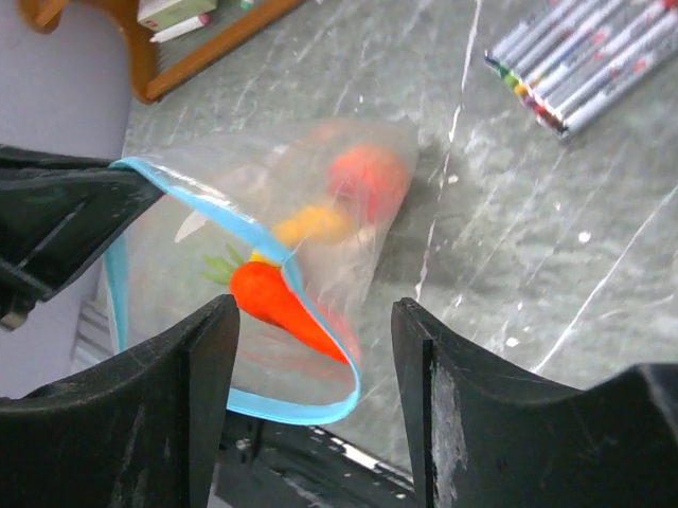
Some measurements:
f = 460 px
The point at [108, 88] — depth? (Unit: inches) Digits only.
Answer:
25.8
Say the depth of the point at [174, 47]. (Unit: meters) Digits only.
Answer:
0.605
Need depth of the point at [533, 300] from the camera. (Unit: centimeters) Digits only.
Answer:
35.2
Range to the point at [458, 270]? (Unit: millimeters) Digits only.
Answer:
386
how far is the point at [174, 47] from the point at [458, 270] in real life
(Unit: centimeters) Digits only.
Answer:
48.3
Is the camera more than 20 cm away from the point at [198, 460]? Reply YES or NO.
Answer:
NO
